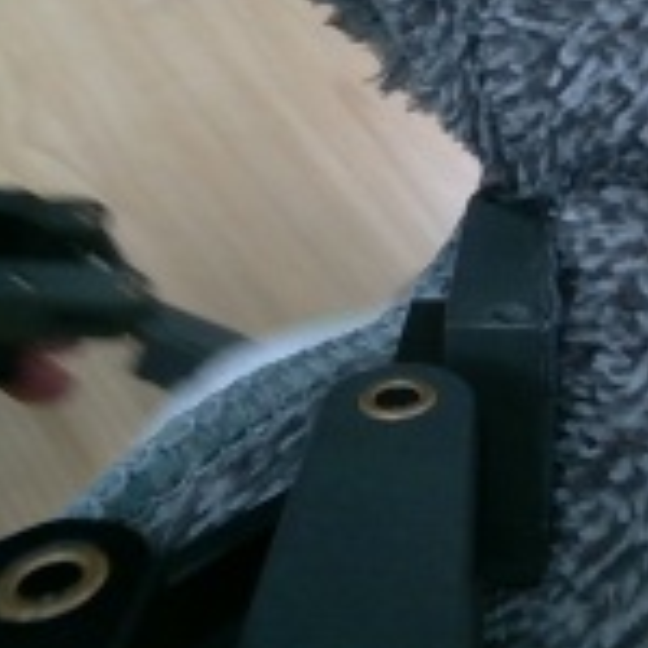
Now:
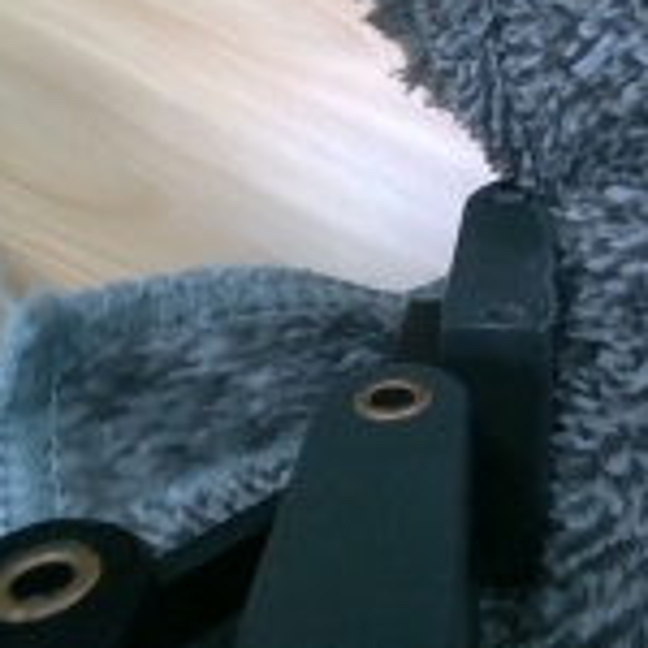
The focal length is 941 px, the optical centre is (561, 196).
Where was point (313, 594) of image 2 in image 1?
on the gripper
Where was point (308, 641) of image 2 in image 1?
on the gripper
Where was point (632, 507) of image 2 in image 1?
moved
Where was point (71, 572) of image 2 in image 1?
on the gripper
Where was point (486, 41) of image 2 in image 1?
moved
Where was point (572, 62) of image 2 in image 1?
moved
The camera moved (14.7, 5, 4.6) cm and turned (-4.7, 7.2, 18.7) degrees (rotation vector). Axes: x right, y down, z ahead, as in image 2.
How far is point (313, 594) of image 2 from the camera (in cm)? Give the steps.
In image 1: it moves with the camera, so can't triangulate
Estimated depth ≈ 5.3 cm
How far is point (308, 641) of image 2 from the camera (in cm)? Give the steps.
In image 1: it moves with the camera, so can't triangulate
Estimated depth ≈ 5.0 cm
